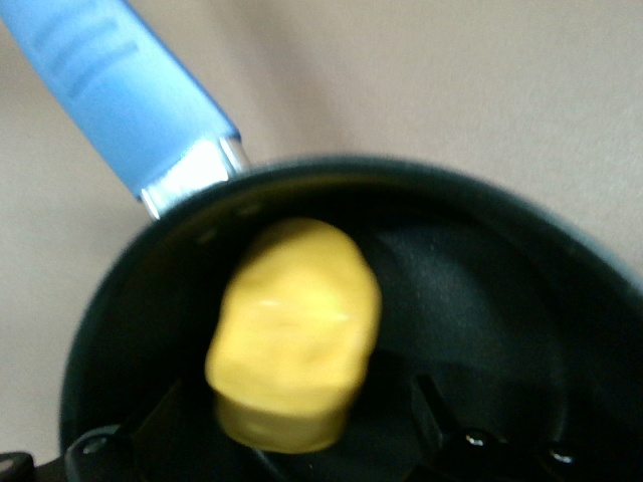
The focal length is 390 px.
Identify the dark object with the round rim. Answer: It is a dark cooking pot.
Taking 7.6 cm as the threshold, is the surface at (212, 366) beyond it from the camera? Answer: Yes.
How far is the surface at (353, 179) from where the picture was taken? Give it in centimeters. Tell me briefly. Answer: 8.6 cm, roughly.
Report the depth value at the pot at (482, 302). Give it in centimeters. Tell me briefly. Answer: Roughly 15.5 cm.
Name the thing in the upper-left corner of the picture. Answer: a blue handle
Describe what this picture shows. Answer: A rounded yellow object sits inside a dark pot with a blue handle on a beige surface, with black gripper parts along the bottom edge.
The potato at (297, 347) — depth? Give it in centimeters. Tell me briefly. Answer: That's 11.5 cm.
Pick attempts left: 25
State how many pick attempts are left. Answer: There are 25 pick attempts left.
